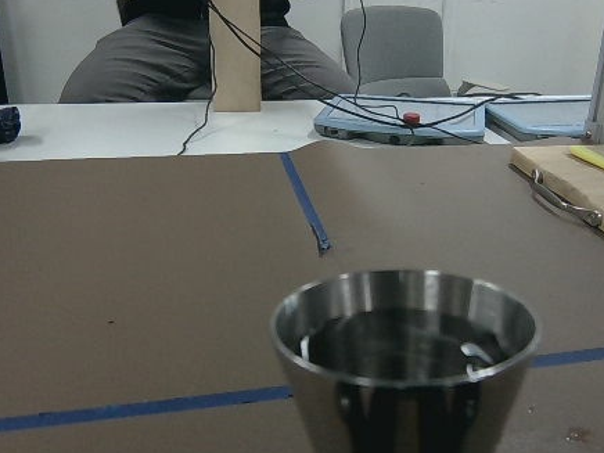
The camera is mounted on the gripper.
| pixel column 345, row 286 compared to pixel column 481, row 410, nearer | pixel column 481, row 410 |
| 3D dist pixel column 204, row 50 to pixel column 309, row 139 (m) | 0.590 |
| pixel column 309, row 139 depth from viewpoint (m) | 1.115 |
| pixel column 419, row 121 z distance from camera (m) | 1.074 |
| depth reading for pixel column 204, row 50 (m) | 1.573 |
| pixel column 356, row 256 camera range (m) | 0.475 |
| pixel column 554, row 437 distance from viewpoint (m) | 0.304 |
